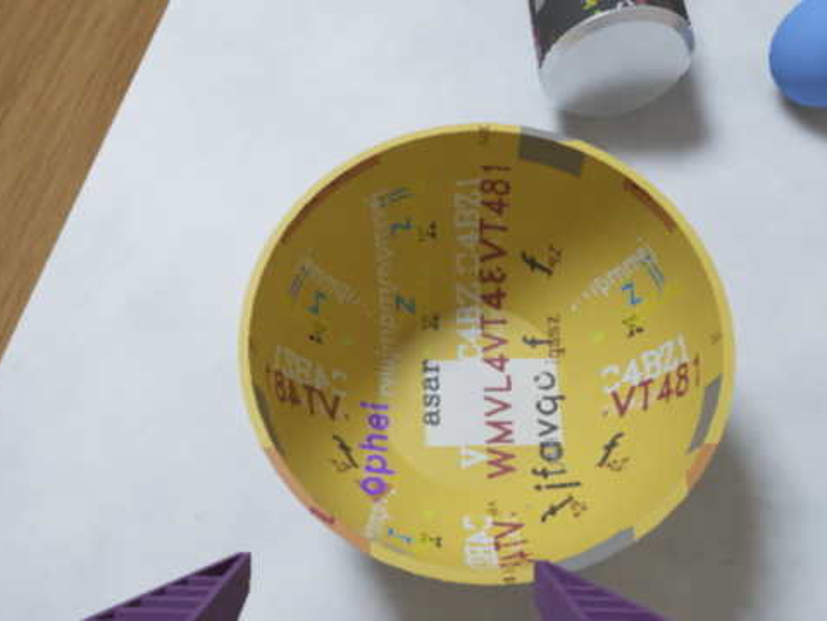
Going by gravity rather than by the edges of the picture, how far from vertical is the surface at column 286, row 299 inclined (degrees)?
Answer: 9 degrees.
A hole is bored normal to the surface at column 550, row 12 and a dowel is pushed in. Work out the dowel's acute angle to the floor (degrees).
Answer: 29 degrees.
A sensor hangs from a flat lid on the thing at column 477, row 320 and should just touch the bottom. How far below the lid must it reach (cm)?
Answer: 8.6 cm.
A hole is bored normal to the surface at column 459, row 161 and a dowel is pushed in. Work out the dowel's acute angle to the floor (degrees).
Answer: 4 degrees.
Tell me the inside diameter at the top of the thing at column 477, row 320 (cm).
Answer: 16.2 cm.
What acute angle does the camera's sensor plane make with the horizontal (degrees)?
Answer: 24 degrees.
